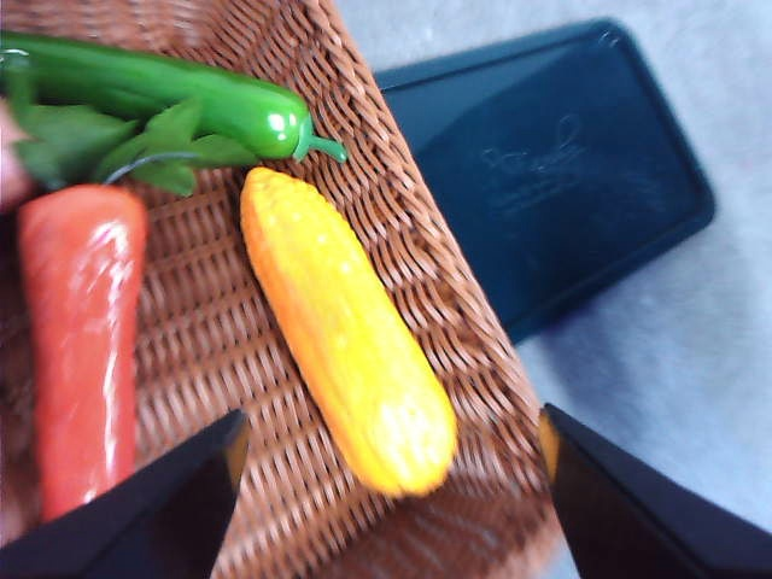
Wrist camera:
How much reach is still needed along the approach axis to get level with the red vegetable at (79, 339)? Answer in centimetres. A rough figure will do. 6
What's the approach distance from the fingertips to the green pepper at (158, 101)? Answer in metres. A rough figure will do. 0.11
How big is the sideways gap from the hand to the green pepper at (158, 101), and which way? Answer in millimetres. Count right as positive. -89
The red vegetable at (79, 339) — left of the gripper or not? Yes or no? Yes.
